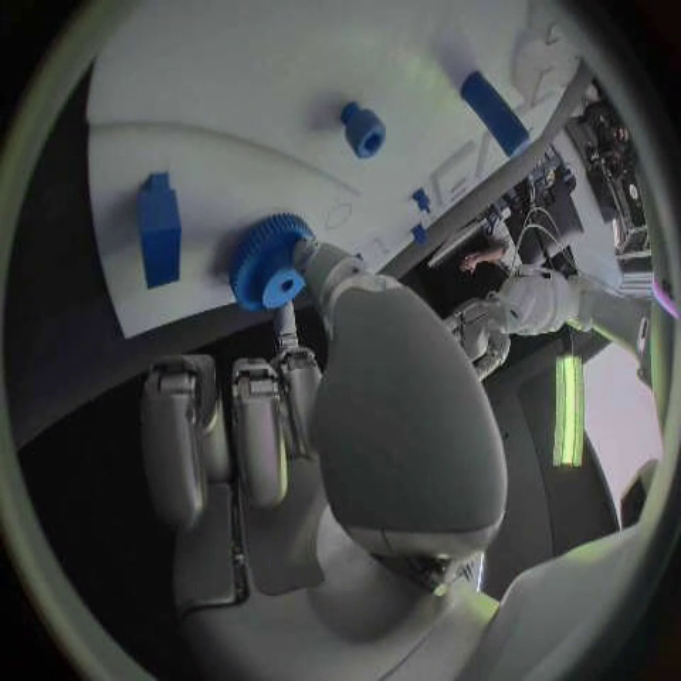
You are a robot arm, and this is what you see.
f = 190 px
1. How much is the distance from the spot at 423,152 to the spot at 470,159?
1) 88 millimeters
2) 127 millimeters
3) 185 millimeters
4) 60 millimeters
1) 88 millimeters
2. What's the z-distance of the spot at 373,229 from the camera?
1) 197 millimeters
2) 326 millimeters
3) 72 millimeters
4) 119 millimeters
1) 197 millimeters
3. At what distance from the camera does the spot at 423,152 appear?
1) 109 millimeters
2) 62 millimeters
1) 109 millimeters
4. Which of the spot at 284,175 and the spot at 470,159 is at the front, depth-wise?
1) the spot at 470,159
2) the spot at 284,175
2) the spot at 284,175
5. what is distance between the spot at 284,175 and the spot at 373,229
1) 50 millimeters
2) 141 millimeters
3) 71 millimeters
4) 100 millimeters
2) 141 millimeters
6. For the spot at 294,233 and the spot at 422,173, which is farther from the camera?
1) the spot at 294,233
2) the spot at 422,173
2) the spot at 422,173
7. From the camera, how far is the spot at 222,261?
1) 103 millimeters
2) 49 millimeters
1) 103 millimeters
